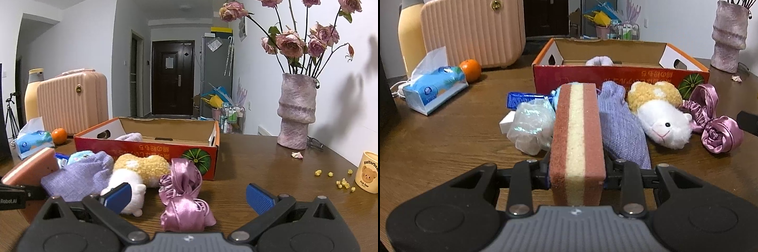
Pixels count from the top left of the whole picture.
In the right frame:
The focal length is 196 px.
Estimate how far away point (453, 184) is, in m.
0.07
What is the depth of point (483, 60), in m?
0.48
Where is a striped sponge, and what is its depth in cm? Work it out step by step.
Position in the image: (576, 139)
Edge pixels: (551, 144), (602, 144)
Apparent size = 602 - 551 = 51 px
Actual size ~ 3.1 cm
Depth = focal length * actual size / apparent size = 196 * 3.1 / 51 = 11.9 cm
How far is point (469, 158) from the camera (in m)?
0.23
